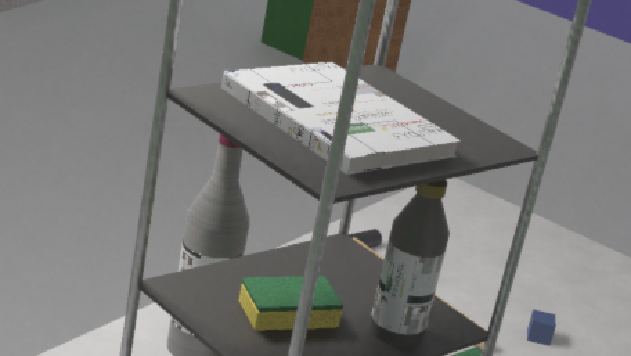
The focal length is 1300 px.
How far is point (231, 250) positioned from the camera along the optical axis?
5.102 feet

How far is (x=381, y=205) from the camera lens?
212.7 centimetres

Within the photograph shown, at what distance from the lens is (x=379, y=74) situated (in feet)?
4.615

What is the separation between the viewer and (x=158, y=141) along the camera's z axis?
4.161 feet

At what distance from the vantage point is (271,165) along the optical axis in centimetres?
114.4

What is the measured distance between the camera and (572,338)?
6.030 feet

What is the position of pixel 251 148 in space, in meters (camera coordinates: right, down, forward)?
(-0.057, -0.026, 1.163)

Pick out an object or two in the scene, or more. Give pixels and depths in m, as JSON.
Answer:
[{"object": "sponge", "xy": [281, 301], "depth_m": 1.297}]

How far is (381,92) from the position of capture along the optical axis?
135.7 cm

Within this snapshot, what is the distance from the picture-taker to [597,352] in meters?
1.815

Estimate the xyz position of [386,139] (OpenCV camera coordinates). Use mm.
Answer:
(66, -36, 1196)
